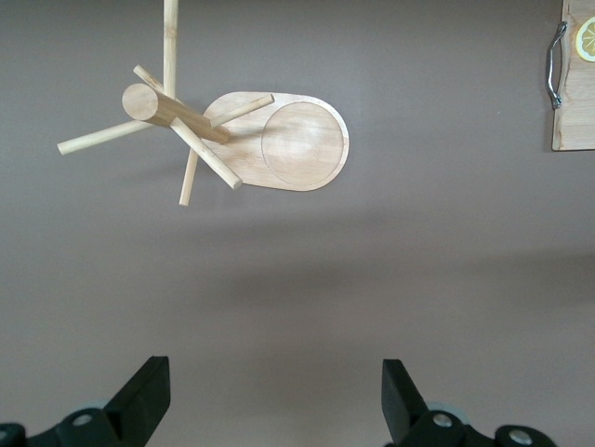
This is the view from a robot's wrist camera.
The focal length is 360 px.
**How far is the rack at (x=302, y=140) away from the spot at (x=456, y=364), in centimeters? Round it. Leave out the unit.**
45

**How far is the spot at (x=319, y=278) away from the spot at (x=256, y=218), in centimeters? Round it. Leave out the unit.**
14

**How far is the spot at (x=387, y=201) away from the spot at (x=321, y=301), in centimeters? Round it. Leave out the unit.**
19

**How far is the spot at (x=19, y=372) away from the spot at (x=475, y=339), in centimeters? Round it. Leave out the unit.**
75

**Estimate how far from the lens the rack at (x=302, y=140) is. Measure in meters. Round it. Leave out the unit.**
0.52

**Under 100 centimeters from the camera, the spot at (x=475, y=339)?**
Yes

